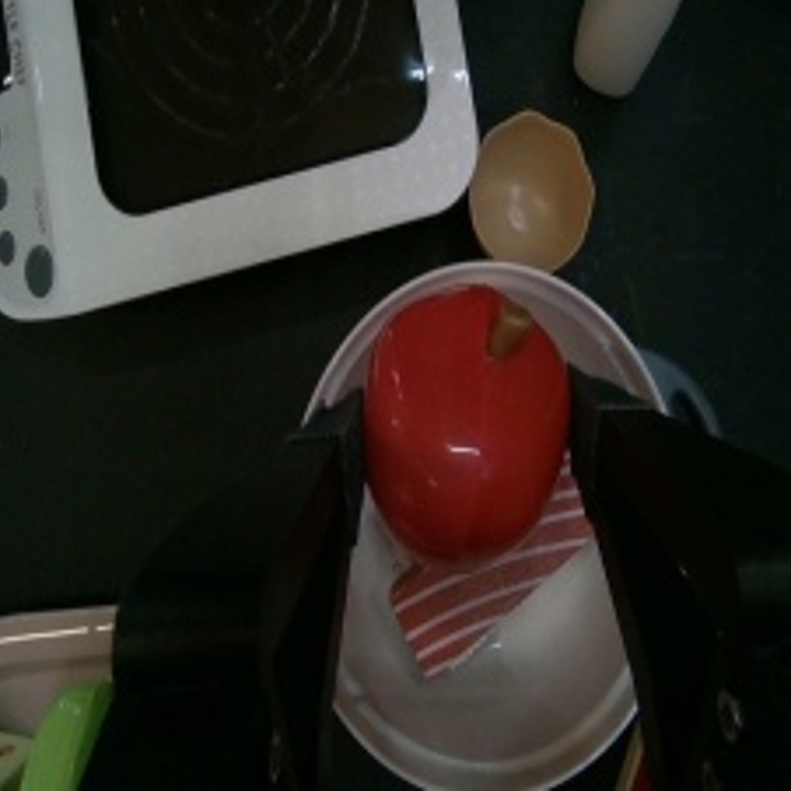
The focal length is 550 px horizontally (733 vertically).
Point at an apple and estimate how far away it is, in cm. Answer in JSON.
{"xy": [467, 397], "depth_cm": 11.9}
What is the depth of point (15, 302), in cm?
19.2
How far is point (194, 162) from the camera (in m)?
0.193
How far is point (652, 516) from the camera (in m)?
0.096
